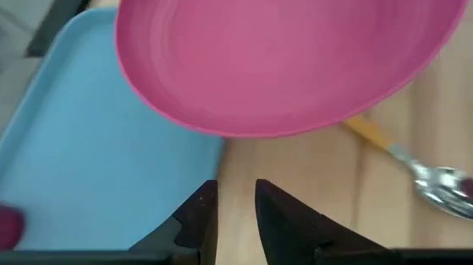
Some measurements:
Input: What lateral offset do the fingertips have to make up to be aligned with the tray located at 97,166 in meters? Leave out the unit. Count right as positive.
Output: -0.168
Input: How far is the spoon located at 445,186 laterally from where the fingertips are in meters? Leave out the unit. Positive means right.
Output: +0.197
